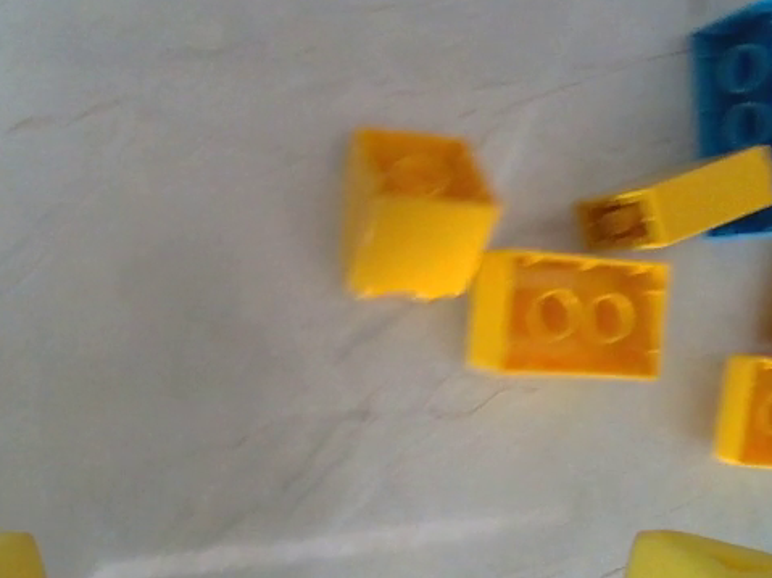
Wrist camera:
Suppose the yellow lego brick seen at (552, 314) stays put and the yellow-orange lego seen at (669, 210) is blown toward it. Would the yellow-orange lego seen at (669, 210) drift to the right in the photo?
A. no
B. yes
A
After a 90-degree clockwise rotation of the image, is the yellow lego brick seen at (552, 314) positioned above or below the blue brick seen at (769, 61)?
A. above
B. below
A
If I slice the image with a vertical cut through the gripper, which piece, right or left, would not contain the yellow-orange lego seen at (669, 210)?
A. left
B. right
A
